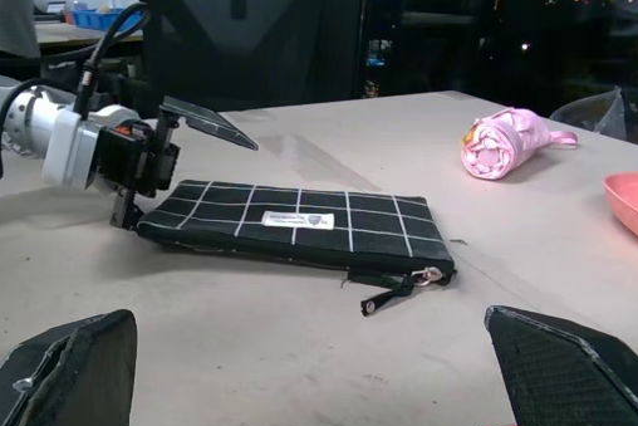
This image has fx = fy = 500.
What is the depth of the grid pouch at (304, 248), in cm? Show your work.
Real size ~ 21.6 cm
Opposite edges: (144, 237), (452, 260)
Size in pixels = sqrt((452 - 144)**2 + (260 - 237)**2) = 309 px
Distance = focal length * real size / size in pixels = 500 * 21.6 / 309 = 35.0 cm
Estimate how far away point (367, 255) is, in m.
0.34
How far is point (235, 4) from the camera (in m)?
1.24
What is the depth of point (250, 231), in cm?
36.3
